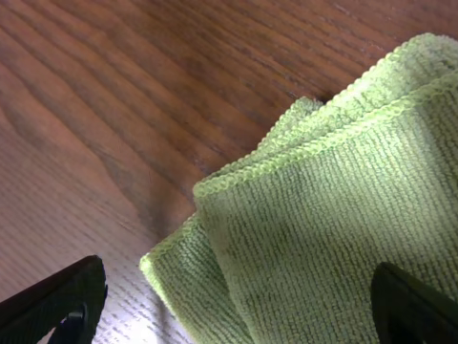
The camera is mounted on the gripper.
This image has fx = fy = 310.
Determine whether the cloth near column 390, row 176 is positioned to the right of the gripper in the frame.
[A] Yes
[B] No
A
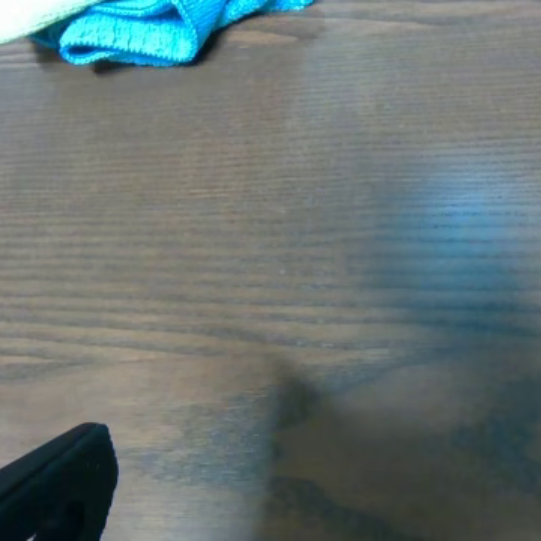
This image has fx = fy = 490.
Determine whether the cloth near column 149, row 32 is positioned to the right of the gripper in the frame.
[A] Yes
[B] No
B
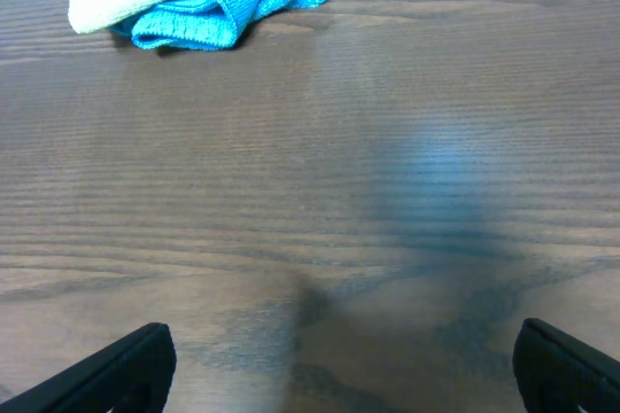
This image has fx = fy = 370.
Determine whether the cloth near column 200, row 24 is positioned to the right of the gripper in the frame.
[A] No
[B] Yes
A
